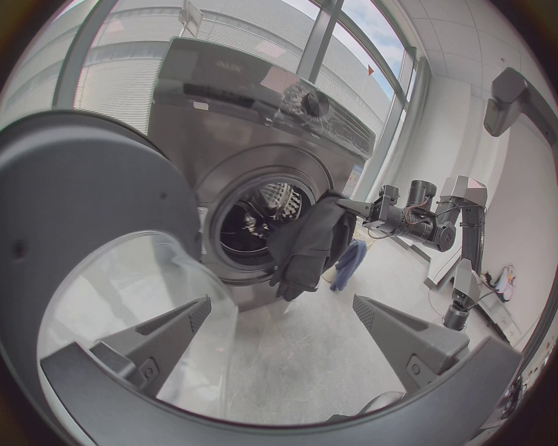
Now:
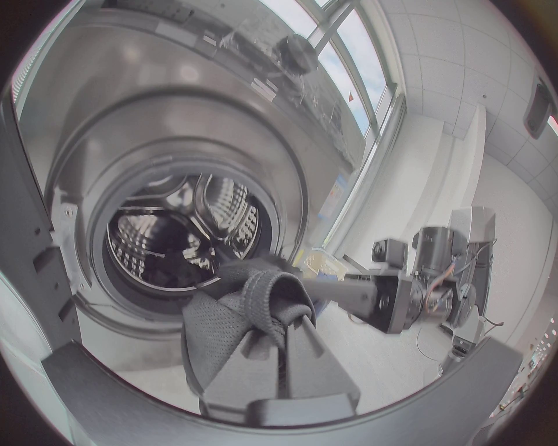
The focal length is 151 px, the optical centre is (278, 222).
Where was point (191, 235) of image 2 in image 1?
[248, 216]
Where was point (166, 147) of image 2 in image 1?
[255, 174]
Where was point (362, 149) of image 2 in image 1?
[372, 141]
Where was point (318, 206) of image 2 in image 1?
[340, 189]
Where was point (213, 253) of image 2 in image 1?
[265, 227]
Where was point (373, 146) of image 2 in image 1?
[401, 113]
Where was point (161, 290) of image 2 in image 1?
[241, 253]
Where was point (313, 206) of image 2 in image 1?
[337, 189]
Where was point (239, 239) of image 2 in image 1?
[285, 215]
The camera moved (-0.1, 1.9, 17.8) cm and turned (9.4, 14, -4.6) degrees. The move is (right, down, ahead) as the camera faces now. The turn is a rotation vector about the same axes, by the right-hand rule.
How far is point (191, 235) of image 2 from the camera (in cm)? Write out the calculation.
In image 1: (248, 216)
Lens distortion: too large to triangulate
Estimated depth ≈ 50.8 cm
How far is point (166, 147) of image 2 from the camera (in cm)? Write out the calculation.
In image 1: (255, 174)
Lens distortion: too large to triangulate
Estimated depth ≈ 12.5 cm
